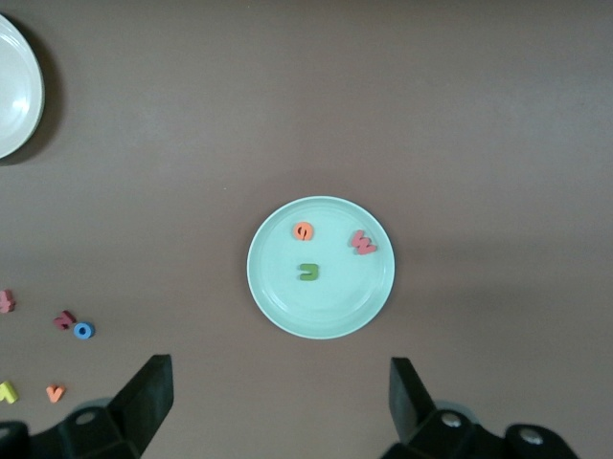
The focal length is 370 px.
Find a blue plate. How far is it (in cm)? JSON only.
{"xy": [327, 306], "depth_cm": 52.9}
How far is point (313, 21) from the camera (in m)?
0.48
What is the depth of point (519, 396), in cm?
54.5
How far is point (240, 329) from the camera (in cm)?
54.2
